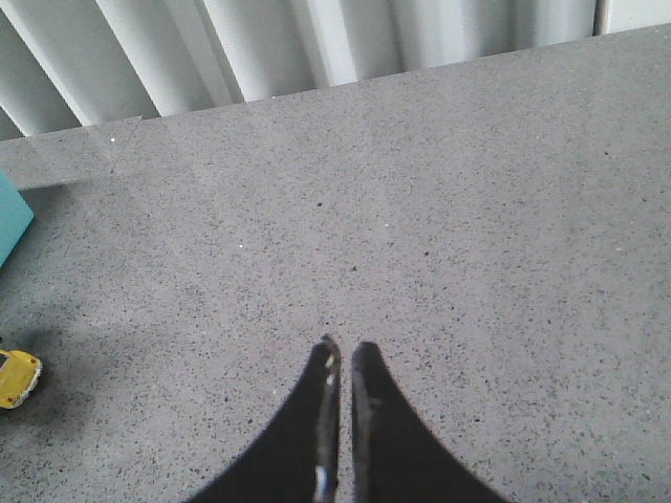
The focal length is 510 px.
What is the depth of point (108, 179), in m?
0.605
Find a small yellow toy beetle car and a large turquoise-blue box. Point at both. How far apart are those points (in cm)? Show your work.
Small yellow toy beetle car: pixel (19, 367), depth ≈ 40.4 cm
Large turquoise-blue box: pixel (15, 212), depth ≈ 55.4 cm
Offset in the image plane ≈ 16.1 cm
Depth offset = 55.4 − 40.4 = 15.0 cm
Straight-line distance = √(offset in the image plane² + depth offset²) = √(16.1² + 15.0²) = 22.0 cm
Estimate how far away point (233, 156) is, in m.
0.577
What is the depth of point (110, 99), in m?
0.693
